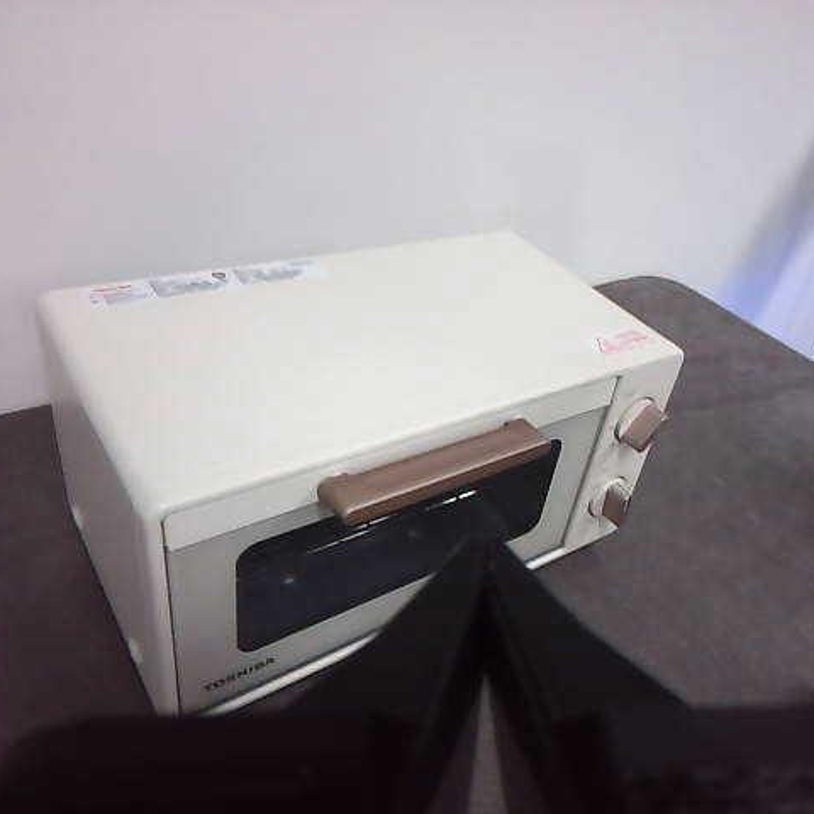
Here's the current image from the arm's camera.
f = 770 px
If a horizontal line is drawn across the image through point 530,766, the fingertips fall above it.
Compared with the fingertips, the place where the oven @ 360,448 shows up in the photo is higher.
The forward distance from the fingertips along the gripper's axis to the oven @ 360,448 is 0.253 m.
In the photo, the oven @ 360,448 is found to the left of the gripper.
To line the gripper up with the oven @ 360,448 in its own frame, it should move 0.063 m to the left and 0.085 m down.
